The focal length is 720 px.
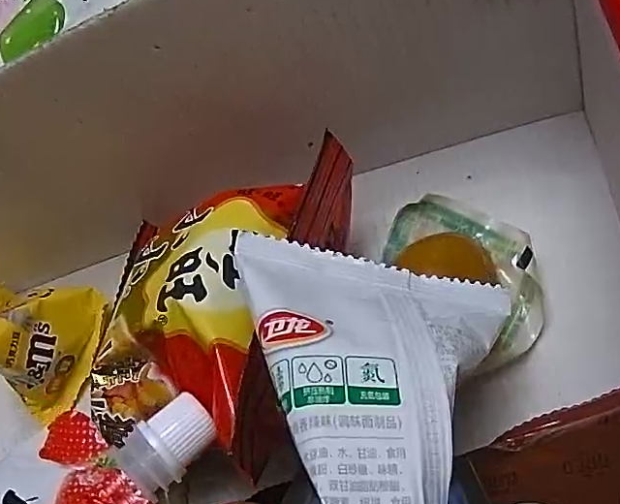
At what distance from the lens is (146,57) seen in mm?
201

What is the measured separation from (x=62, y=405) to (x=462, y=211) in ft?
0.568

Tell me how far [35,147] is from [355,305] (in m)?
0.133

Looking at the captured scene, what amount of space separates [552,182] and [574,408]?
0.081 meters

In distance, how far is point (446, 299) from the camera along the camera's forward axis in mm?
160

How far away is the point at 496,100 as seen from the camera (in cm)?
23.5

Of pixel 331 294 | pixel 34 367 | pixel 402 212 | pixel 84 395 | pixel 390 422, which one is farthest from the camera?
pixel 34 367

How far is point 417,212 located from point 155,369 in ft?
0.313

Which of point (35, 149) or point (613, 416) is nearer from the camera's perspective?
point (613, 416)

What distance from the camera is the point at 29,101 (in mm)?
207

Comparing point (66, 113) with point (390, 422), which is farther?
point (66, 113)

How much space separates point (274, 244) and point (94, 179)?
11.0 centimetres

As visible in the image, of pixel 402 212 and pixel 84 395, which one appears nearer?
pixel 84 395

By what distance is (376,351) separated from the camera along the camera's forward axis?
14.3 centimetres

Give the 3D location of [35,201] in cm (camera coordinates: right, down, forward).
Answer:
(-10.0, -1.9, 25.1)

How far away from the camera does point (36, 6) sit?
1.274ft

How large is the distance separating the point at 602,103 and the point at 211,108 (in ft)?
0.387

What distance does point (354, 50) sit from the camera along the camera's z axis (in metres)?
0.208

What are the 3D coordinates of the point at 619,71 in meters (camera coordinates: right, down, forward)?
(0.068, -0.041, 0.148)

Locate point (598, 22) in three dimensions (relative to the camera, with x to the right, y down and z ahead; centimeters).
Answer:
(6.6, -5.4, 15.4)

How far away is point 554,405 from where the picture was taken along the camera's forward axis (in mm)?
212

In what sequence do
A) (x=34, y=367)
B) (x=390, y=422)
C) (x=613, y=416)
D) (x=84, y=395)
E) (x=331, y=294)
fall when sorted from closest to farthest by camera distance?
(x=390, y=422)
(x=331, y=294)
(x=613, y=416)
(x=84, y=395)
(x=34, y=367)

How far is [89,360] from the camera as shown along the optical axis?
0.895ft
